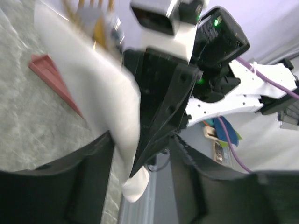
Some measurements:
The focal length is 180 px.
### how far the tray at (51, 79) from gripper fingers
13.8 inches

### For alignment with the roll at (102, 93), what lateral step should the arm take?
0.9 inches to the left

